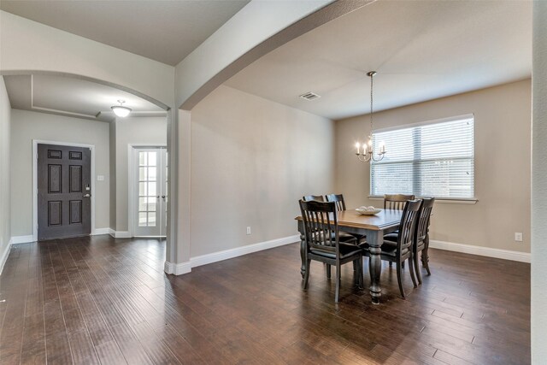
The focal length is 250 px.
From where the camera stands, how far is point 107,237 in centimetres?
570

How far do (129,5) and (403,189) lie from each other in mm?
5125

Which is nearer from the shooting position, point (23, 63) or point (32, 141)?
point (23, 63)

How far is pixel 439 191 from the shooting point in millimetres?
4645

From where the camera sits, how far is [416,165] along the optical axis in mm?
4934

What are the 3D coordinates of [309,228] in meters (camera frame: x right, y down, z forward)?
(0.41, 0.51, 2.83)

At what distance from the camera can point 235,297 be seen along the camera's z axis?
268 centimetres

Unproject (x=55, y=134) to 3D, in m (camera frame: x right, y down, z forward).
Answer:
(-4.75, -1.04, 5.52)

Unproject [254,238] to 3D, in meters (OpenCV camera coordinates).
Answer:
(-0.34, 0.97, 4.45)

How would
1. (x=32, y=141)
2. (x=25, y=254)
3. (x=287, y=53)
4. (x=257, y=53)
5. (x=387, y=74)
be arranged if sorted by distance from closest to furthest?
1. (x=257, y=53)
2. (x=287, y=53)
3. (x=387, y=74)
4. (x=25, y=254)
5. (x=32, y=141)

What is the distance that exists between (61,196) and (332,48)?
629 centimetres

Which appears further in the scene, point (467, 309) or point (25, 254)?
point (25, 254)

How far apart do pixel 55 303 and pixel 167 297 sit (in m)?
1.07

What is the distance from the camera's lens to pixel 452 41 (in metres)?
2.71

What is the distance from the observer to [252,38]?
83.7 inches

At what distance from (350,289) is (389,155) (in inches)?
134

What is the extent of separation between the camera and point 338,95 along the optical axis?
437 cm

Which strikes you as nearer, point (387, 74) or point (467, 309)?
point (467, 309)

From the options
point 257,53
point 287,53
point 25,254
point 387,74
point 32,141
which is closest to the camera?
point 257,53

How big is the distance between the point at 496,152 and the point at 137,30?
5.30 m

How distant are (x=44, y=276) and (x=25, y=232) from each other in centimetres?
283

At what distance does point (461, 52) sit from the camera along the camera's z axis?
2955mm

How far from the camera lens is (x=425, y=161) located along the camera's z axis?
15.8 ft
